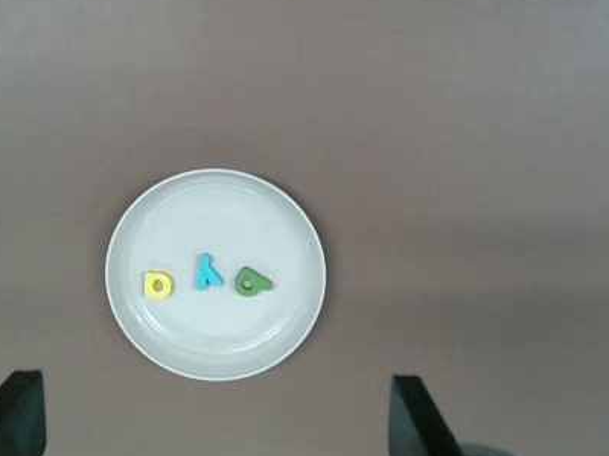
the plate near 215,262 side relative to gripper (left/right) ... left
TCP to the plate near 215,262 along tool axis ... 38.0 cm
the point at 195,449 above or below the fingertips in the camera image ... below
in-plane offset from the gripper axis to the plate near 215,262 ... left: 2.8 cm, down: 6.6 cm
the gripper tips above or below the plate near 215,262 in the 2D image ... below
